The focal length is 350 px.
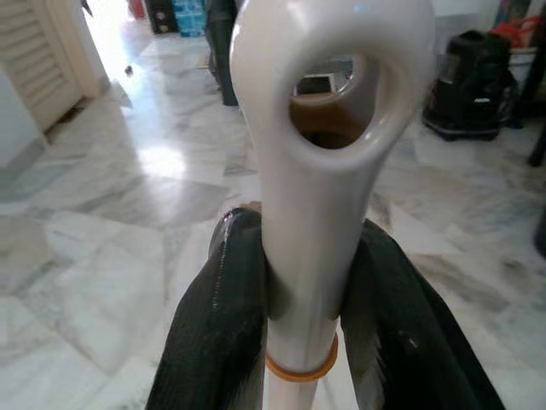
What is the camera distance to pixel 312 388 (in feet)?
0.383

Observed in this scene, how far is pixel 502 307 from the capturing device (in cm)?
88.7

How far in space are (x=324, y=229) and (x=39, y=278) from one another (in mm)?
1266

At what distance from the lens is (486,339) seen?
833mm

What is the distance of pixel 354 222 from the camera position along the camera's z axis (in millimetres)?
68

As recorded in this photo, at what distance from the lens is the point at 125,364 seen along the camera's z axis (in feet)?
2.769

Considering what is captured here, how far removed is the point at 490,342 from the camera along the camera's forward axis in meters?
0.830

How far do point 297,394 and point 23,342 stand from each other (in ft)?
3.535

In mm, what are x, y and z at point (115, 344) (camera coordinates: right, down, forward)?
(-411, 359, 882)

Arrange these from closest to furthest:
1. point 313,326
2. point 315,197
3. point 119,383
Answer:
1. point 315,197
2. point 313,326
3. point 119,383

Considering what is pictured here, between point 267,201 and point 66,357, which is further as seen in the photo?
point 66,357

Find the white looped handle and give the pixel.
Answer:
(311, 171)

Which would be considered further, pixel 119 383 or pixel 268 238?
pixel 119 383

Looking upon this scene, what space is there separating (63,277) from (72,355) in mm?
288

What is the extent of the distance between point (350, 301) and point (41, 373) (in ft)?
3.405

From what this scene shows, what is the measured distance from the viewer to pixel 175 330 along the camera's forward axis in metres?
0.064

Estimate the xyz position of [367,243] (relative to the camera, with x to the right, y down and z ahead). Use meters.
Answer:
(0.020, 0.009, 0.079)

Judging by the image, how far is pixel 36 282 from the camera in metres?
1.056
